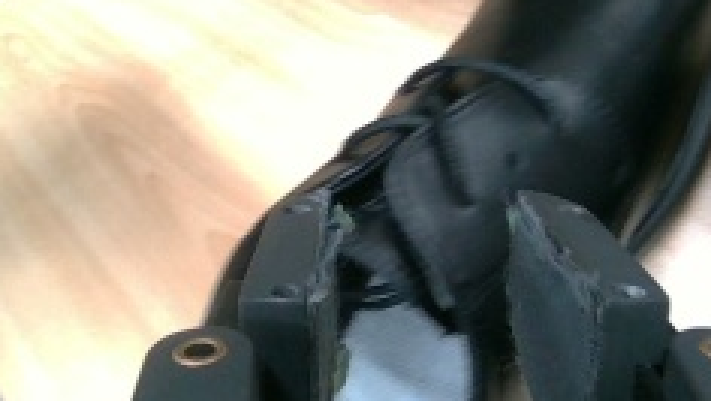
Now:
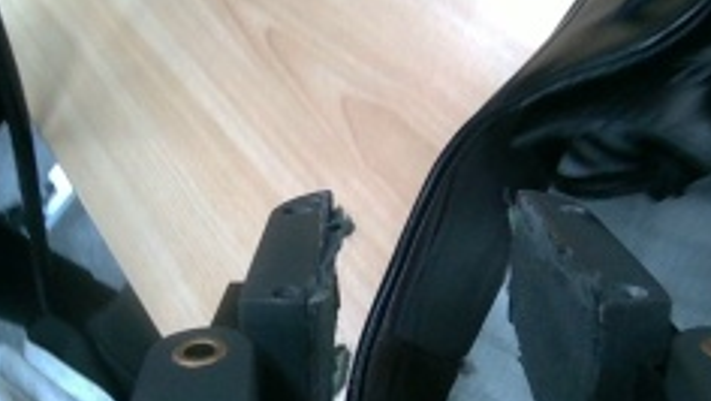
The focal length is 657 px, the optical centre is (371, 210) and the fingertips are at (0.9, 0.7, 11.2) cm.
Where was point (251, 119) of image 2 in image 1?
[130, 255]
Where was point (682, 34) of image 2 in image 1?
[368, 171]
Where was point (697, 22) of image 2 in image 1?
[380, 161]
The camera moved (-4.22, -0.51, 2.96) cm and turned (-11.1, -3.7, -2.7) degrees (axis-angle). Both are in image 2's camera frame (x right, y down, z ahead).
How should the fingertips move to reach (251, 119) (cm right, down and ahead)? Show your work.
Same point in image 1: (130, 255)
Lens distortion: small
Without the rotation = (130, 255) rotated by (11.1, 3.7, 2.7) degrees = (177, 117)
Shift in x = 177 − 251 = -74 px
Pixels from centre = 177 − 371 = -194 px
Depth = (focal length × move right − pixels from centre × move ahead) ÷ shift = (657 × (-4.22) − (-194) × 2.96) ÷ (-74) = (-2772.54 − (-574.24)) ÷ (-74) = -2198.3 ÷ (-74) = 29.7 cm
Right of the camera = (x − centre x) × depth ÷ focal length = (251 − 371) × 29.7 ÷ 657 = -5.4 cm
Down from the camera = (y − centre y) × depth ÷ focal length = (119 − 210) × 29.7 ÷ 657 = -4.1 cm
From the fingertips = (right, down, depth) − fingertips = (-5.4, -4.1, 29.7) − (0.9, 0.7, 11.2) = (-6.3, -4.8, 18.5) cm
Would the fingertips close on that exact spot? no
